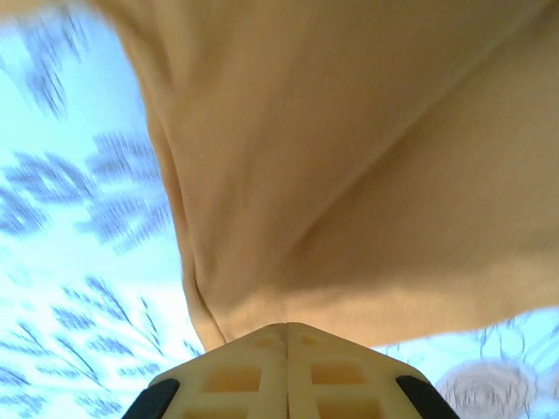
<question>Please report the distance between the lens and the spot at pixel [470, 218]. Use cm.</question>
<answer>10.5 cm.</answer>
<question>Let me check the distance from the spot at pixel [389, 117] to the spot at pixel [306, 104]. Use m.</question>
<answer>0.023 m.</answer>
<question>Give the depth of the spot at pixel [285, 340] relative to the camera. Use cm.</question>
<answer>7.9 cm.</answer>
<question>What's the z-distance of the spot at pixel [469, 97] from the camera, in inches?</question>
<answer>3.6 in.</answer>
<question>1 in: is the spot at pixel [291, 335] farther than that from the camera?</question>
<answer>Yes.</answer>
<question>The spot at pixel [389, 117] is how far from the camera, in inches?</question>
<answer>3.7 in.</answer>
